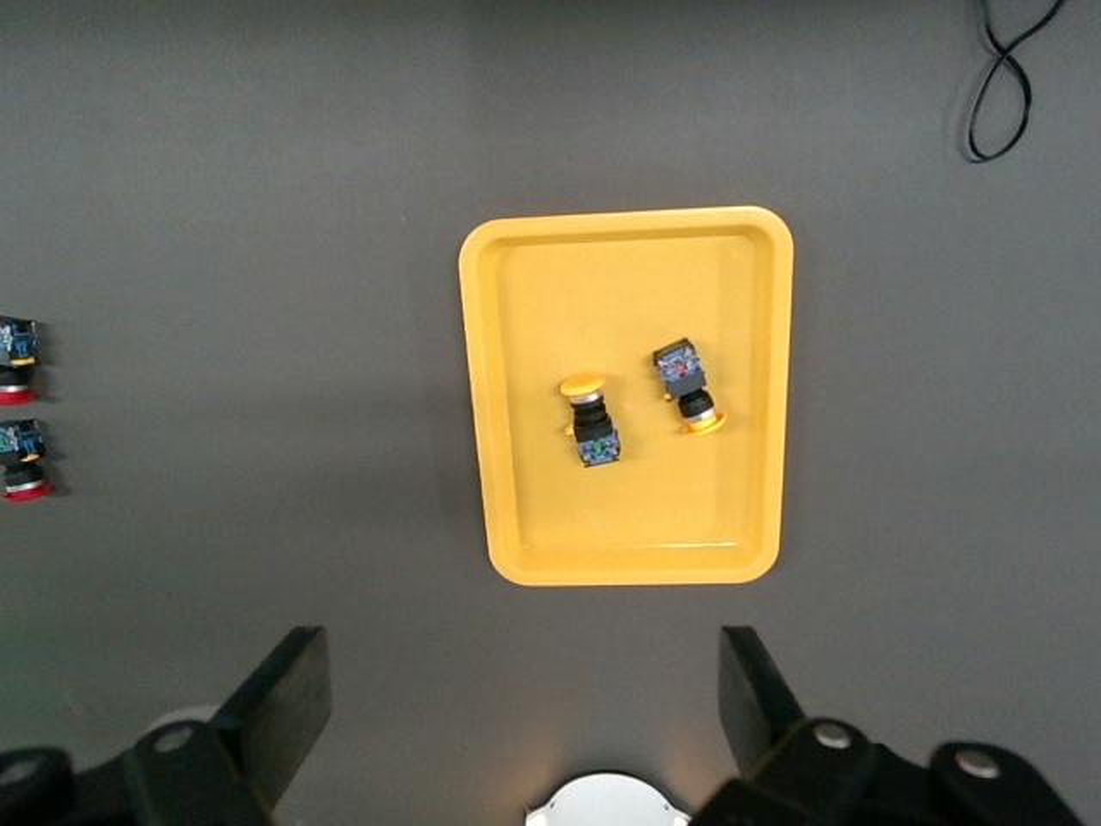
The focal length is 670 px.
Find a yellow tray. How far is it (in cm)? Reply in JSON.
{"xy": [568, 293], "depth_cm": 56.8}
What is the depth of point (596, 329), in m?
0.576
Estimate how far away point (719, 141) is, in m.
0.525
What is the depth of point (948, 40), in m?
0.491
